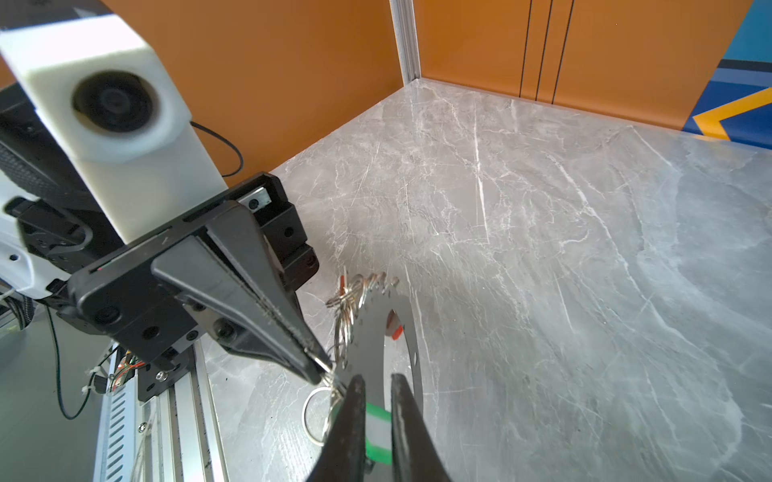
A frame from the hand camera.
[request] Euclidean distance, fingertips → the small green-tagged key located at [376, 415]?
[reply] 0.010 meters
